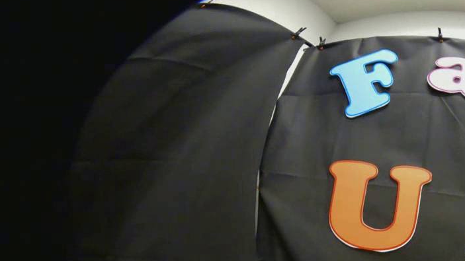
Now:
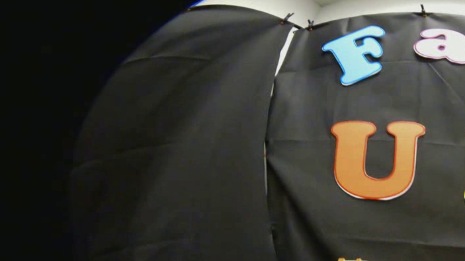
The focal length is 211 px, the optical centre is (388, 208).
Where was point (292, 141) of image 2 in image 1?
[287, 176]
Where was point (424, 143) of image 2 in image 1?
[429, 192]
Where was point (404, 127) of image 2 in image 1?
[409, 173]
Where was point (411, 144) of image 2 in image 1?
[415, 192]
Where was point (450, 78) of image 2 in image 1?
[463, 116]
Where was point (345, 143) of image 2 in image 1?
[343, 186]
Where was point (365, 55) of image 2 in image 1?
[374, 83]
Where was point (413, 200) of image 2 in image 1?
[412, 254]
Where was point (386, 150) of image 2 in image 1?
[387, 198]
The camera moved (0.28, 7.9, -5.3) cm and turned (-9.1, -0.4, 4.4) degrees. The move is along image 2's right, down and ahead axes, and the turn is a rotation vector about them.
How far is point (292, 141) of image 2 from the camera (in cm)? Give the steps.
Match in image 1: (287, 176)
Lens distortion: too large to triangulate
Estimated depth ≈ 68.7 cm
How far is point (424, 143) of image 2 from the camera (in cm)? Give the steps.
Match in image 1: (429, 192)
Lens distortion: too large to triangulate
Estimated depth ≈ 66.5 cm
